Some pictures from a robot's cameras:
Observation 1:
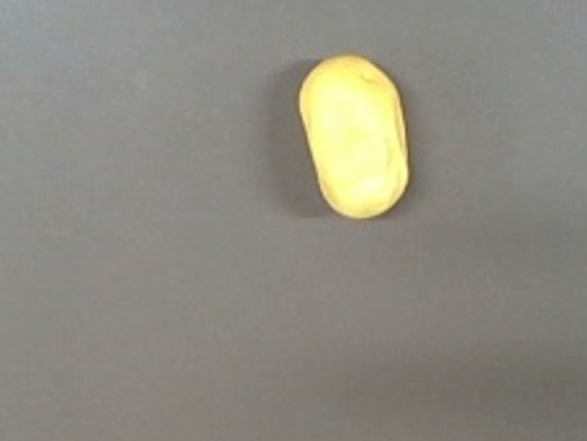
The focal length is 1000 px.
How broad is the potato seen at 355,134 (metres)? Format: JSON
{"result_m": 0.056}
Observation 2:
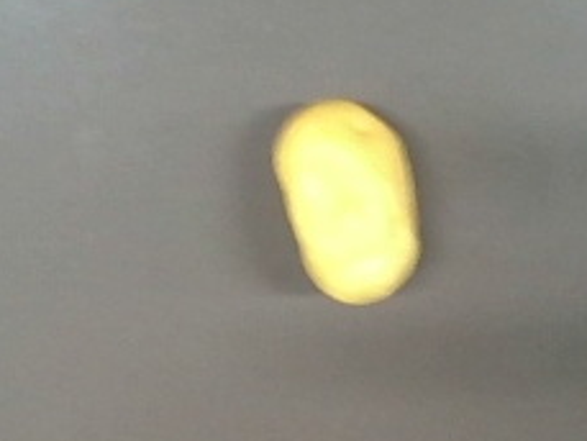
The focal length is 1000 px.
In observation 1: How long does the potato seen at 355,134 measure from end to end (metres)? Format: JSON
{"result_m": 0.093}
